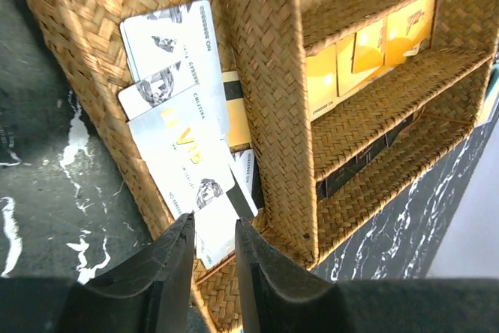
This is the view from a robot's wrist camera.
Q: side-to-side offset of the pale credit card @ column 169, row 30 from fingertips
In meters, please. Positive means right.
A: -0.025
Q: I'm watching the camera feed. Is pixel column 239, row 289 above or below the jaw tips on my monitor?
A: below
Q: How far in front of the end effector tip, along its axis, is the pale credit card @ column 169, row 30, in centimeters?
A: 10.0
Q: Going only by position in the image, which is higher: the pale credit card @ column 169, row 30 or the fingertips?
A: the pale credit card @ column 169, row 30
